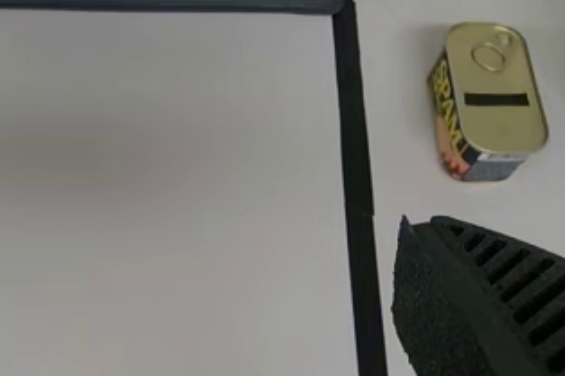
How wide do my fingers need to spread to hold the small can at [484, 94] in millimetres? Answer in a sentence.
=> The estimated width of the small can at [484, 94] is 66 mm.
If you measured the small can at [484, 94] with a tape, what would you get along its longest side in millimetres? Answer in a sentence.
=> The maximum extent of the small can at [484, 94] is roughly 109 mm.
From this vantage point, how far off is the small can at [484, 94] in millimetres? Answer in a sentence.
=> The z-distance from the camera to the small can at [484, 94] is 462 mm.
